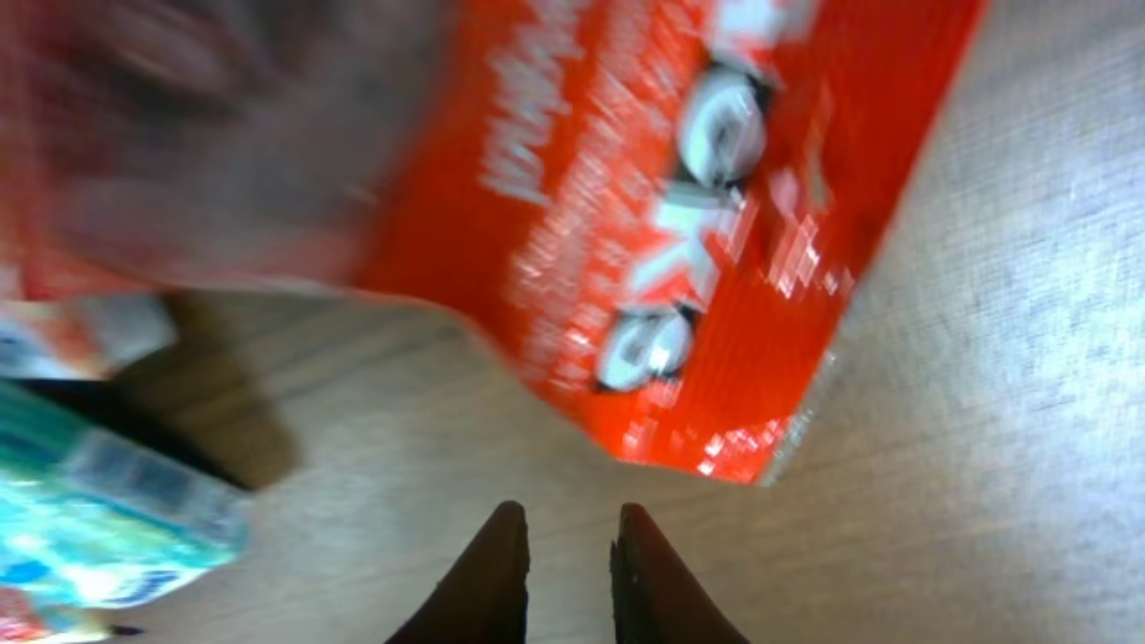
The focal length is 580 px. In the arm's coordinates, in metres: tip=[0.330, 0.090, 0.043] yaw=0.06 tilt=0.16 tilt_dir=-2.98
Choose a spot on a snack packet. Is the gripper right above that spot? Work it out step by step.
Snack packet: pixel (634, 199)
Going straight down, the gripper lands at: (602, 370)
Error right in the image ≈ 0.007 m
Error up in the image ≈ 0.052 m
Image right, in the arm's axes = (cos(yaw), sin(yaw)) = (cos(0.06), sin(0.06)) = (0.998, 0.060)
Image up, in the arm's axes = (-sin(yaw), cos(yaw)) = (-0.060, 0.998)
Move = error right · image right + error up · image up = 0.007 · (0.998, 0.060) + 0.052 · (-0.060, 0.998) = (0.004, 0.052) m
Goal = tip + move = (0.330, 0.090) + (0.004, 0.052) = (0.334, 0.142) m
Distance to move = √(0.004² + 0.052²) = 0.052 m
Lined up (within 0.02 m)? 0.052 ≥ 0.02, so no
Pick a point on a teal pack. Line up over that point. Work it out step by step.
Teal pack: pixel (120, 521)
Going straight down, the gripper lands at: (602, 370)
Error right in the image ≈ -0.121 m
Error up in the image ≈ -0.039 m
Image right, in the arm's axes = (cos(yaw), sin(yaw)) = (cos(0.06), sin(0.06)) = (0.998, 0.060)
Image up, in the arm's axes = (-sin(yaw), cos(yaw)) = (-0.060, 0.998)
Move = error right · image right + error up · image up = -0.121 · (0.998, 0.060) + (-0.039) · (-0.060, 0.998) = (-0.118, -0.046) m
Goal = tip + move = (0.330, 0.090) + (-0.118, -0.046) = (0.212, 0.044) m
Distance to move = √((-0.118)² + (-0.046)²) = 0.127 m
Lined up before moving (within 0.02 m)? 0.127 ≥ 0.02, so no
